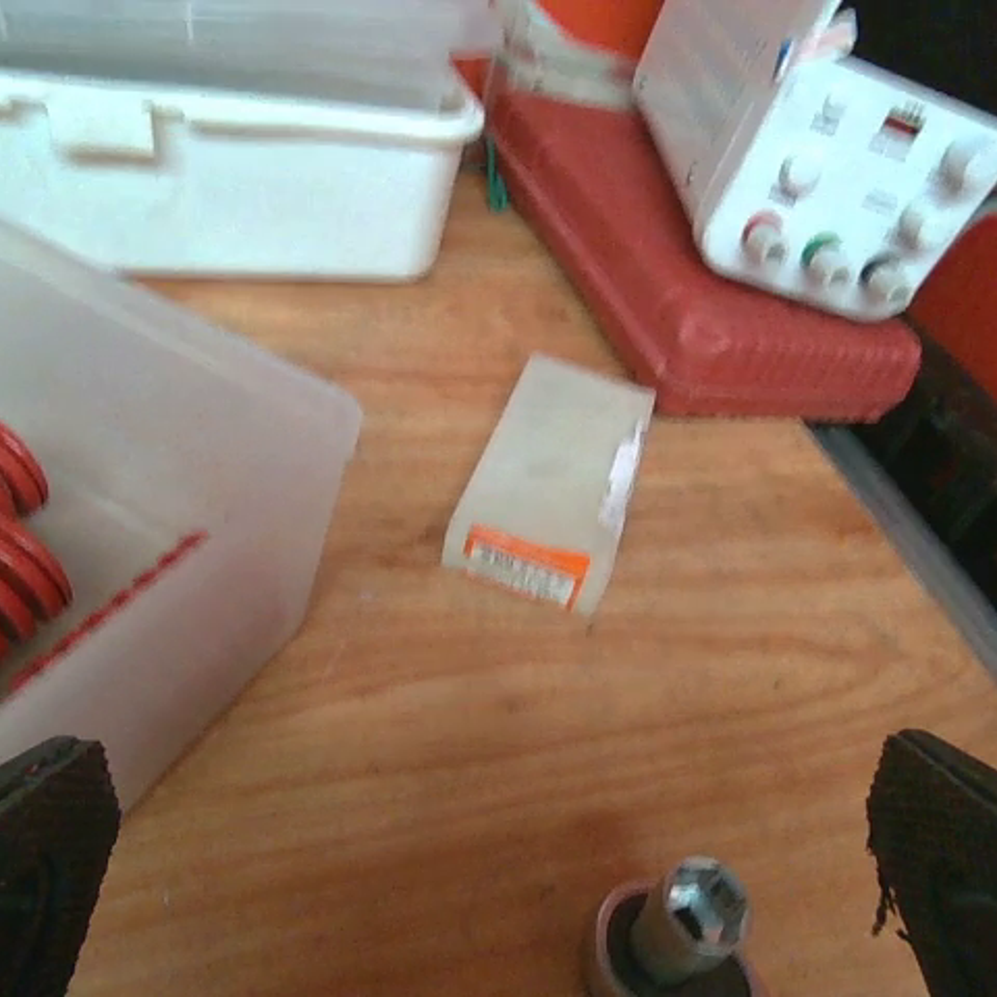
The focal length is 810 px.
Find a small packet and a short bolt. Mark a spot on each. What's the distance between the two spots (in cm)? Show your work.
Small packet: pixel (551, 482), depth: about 24.6 cm
Short bolt: pixel (688, 914), depth: about 14.9 cm
Offset in the image plane: about 8.3 cm
Depth offset = 24.6 - 14.9 = 9.7 cm
Straight-line distance = sqrt(offset in the image plane^2 + depth offset^2) = sqrt(8.3^2 + 9.7^2) = 12.8 cm
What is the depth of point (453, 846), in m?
0.181
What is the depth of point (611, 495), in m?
0.247
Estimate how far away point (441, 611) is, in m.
0.226
